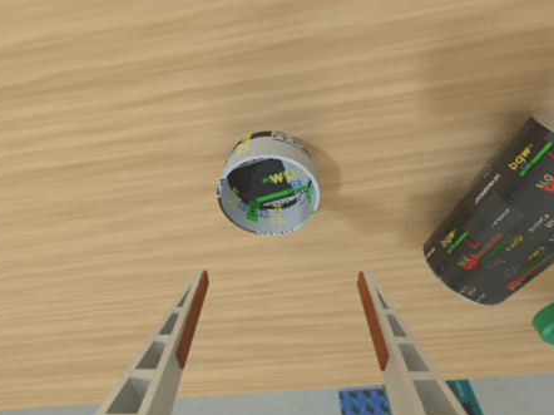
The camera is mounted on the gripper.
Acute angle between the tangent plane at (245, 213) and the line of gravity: 2°
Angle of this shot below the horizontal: 50°
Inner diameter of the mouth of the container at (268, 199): 6 cm
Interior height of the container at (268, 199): 3 cm
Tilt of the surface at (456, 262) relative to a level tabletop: 60°
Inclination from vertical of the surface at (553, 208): 55°
